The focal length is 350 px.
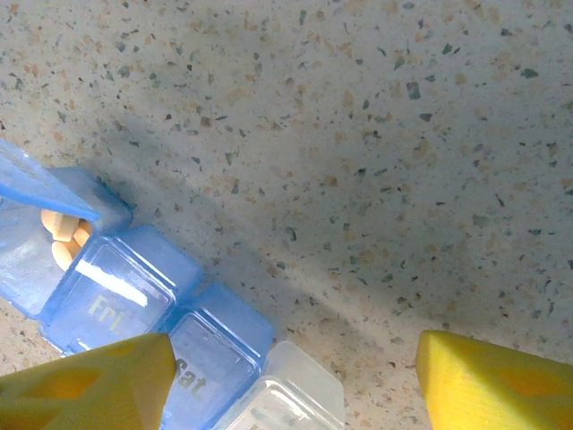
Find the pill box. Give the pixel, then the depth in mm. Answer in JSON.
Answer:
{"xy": [143, 296], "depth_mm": 94}

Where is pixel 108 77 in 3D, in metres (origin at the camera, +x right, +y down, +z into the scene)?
(-0.054, -0.043, 0.105)

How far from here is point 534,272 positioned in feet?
0.32

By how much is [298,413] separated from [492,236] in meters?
0.07

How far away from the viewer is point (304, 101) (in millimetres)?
98

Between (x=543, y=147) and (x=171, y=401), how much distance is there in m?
0.12

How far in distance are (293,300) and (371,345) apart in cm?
2.8

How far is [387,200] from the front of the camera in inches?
3.92

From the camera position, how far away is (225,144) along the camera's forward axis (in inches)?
4.08

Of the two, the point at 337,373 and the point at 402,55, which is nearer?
the point at 402,55

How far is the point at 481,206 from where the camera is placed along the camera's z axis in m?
0.10

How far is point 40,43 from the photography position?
4.20 inches

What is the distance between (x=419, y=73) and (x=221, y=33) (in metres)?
0.06

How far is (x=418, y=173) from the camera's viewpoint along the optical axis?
9.7cm

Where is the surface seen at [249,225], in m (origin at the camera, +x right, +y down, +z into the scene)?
(-0.012, 0.002, 0.107)

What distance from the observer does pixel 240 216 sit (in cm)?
10.7
